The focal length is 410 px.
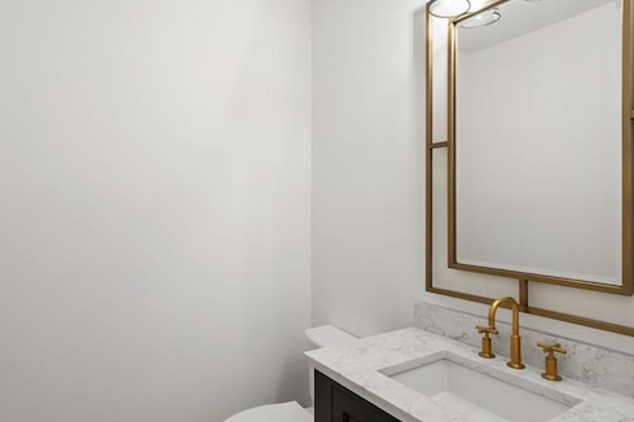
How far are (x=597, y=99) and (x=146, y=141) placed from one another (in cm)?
174

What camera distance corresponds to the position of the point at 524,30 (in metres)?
1.33

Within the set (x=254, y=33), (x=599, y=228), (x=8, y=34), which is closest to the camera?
(x=599, y=228)

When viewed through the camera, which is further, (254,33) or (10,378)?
(254,33)

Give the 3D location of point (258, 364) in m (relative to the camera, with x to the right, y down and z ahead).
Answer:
(-0.32, 0.82, 2.20)

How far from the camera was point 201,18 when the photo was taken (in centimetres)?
200

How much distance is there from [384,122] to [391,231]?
50 centimetres

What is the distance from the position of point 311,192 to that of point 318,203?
0.11 m

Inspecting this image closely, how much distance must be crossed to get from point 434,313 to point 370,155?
2.53 ft

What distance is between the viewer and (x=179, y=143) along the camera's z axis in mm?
1963

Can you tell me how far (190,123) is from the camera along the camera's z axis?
1993 mm

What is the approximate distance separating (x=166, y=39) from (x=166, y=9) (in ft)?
0.46

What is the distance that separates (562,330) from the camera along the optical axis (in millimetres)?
1252

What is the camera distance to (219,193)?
208 cm

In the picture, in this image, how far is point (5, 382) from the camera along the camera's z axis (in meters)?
1.60

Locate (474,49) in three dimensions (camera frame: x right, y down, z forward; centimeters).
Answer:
(57, -59, 148)

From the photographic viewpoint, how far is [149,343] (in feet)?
6.23

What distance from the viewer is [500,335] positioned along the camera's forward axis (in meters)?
1.38

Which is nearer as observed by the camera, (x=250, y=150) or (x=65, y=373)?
(x=65, y=373)

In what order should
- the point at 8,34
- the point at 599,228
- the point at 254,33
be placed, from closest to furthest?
the point at 599,228
the point at 8,34
the point at 254,33

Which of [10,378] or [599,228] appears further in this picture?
[10,378]

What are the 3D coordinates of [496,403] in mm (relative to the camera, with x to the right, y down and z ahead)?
(546, 584, 1263)

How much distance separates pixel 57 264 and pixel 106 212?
28 centimetres
